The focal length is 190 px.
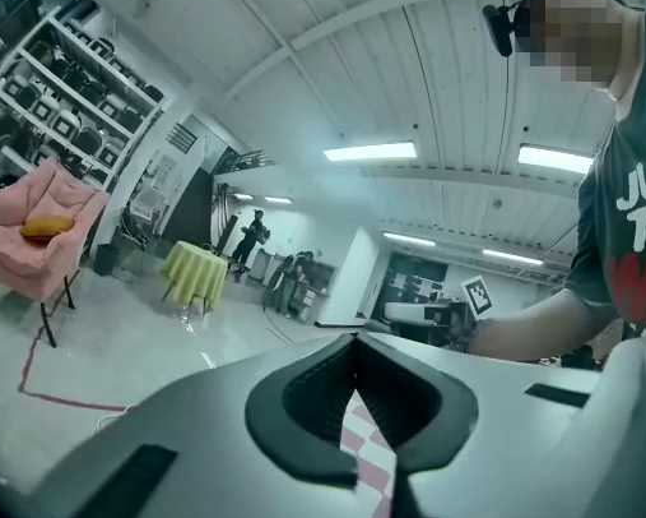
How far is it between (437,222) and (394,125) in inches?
94.66

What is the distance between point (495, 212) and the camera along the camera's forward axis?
7.470 ft

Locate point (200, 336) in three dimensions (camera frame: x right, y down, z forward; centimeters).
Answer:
(-117.3, 74.1, 166.3)

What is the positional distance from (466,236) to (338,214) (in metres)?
2.909

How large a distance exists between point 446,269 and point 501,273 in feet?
4.908

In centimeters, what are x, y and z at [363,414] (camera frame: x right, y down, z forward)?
(26.1, 112.9, 117.7)

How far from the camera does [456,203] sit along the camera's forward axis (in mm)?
2595

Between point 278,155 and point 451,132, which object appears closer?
point 451,132

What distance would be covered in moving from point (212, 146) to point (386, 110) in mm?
9547

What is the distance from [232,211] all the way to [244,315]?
5.422m

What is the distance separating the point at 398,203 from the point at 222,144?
9316mm

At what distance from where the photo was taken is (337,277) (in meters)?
3.912

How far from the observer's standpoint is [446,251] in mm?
4145

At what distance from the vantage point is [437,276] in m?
4.909

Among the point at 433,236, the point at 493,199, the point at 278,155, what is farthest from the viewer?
the point at 433,236

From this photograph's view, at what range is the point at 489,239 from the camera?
9.946 feet

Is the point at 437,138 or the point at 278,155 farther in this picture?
the point at 278,155

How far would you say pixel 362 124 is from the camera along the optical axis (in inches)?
78.33

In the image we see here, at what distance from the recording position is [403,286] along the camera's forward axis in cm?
539.0

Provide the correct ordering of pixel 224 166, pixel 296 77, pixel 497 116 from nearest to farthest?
1. pixel 497 116
2. pixel 296 77
3. pixel 224 166

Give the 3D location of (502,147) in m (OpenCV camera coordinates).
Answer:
(1.831, -1.141, 1.280)

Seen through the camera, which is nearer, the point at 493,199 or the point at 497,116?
the point at 497,116

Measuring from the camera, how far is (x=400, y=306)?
0.888 ft
